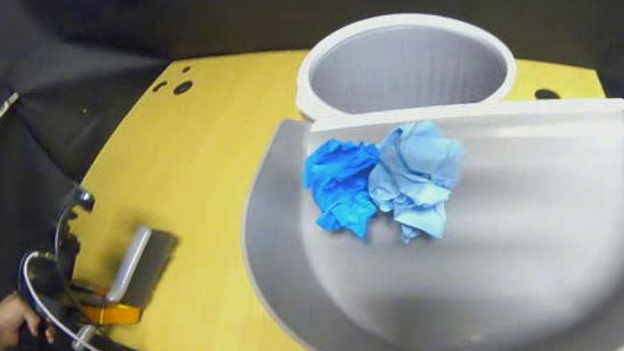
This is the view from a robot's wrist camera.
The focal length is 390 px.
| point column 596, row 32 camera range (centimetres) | 52 |
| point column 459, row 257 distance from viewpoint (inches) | 6 |
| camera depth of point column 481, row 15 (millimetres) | 593 |
